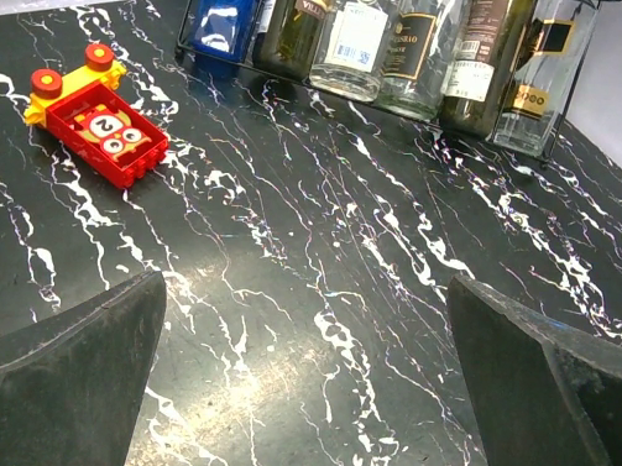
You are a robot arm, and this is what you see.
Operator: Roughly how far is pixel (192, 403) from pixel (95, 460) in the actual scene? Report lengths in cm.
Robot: 30.9 cm
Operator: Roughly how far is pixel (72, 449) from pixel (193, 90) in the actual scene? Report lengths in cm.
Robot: 54.5 cm
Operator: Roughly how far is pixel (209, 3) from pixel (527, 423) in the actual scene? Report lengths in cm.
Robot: 57.6 cm
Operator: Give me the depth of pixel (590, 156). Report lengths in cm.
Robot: 73.1 cm
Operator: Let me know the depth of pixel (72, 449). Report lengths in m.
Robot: 0.085 m
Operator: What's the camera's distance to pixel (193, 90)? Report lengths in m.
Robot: 0.578 m
